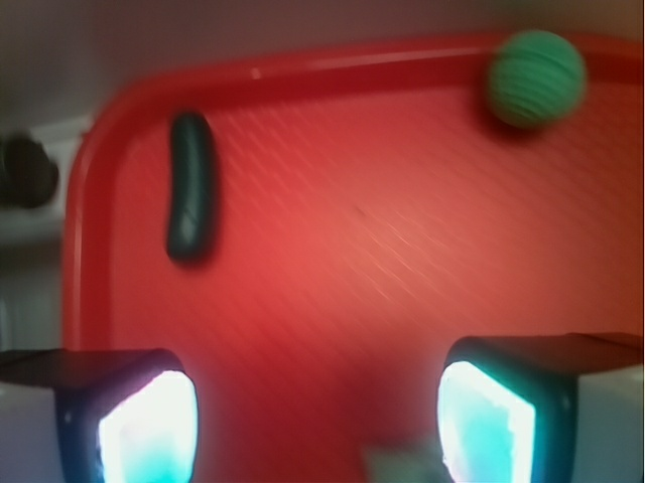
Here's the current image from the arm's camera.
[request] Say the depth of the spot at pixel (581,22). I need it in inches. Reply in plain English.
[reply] It's 6 inches away.
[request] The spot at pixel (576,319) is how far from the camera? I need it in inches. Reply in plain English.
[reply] Roughly 6 inches.
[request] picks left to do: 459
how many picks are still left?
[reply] 459 picks
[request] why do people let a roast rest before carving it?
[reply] resting lets the juices settle back into the meat so fewer run out when you cut it.
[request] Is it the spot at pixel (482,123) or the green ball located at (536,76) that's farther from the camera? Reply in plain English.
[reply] The spot at pixel (482,123) is deeper.
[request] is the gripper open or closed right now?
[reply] it's open, with a wide gap between the two fingers.
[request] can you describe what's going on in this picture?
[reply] a gripper with two glowing fingertips is hovering over a red tray. in the tray there's a dark green, elongated object on the left and a ridged green ball at the upper right. something pale and blurry is partly visible near the bottom edge.
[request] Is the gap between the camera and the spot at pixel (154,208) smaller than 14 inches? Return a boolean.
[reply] true
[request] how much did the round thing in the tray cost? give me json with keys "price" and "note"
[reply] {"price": null, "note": "can't tell the price from a photo"}
